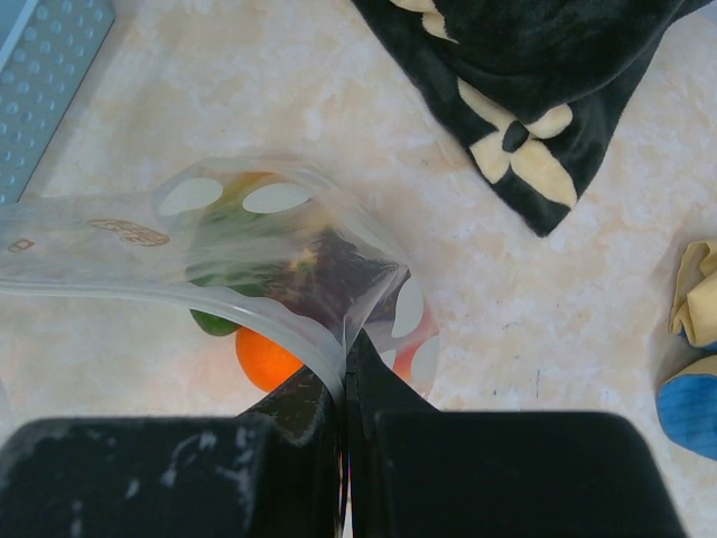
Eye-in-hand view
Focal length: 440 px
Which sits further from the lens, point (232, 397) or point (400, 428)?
Seen from the camera, of point (400, 428) and point (232, 397) the further one is point (232, 397).
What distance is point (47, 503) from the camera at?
The camera's distance to point (47, 503) comes out to 3.0 cm.
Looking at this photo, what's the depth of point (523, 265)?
Judging by eye, point (523, 265) is 37.2 cm from the camera.
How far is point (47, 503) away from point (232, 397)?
A string stretched from point (47, 503) to point (232, 397) would measure 33.0 cm.
